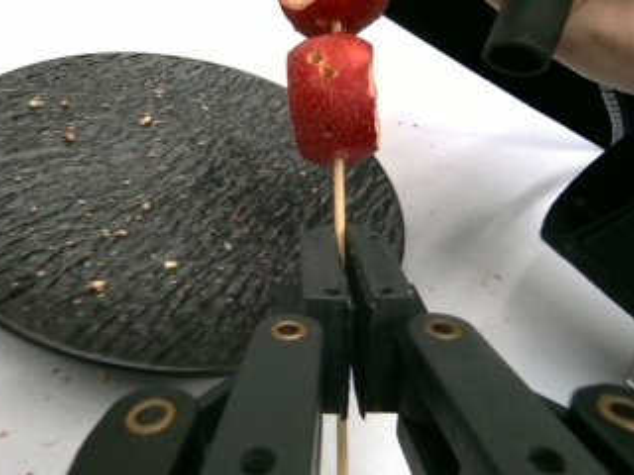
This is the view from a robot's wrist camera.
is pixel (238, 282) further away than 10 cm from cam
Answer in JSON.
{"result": true}
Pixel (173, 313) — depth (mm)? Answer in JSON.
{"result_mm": 151}
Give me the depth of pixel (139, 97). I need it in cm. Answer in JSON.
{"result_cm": 23.5}
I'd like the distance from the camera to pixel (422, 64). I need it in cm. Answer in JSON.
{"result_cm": 45.2}
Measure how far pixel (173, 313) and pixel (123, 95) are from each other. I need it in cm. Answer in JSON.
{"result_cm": 14.2}
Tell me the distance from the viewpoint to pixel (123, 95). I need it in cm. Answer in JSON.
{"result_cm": 23.0}
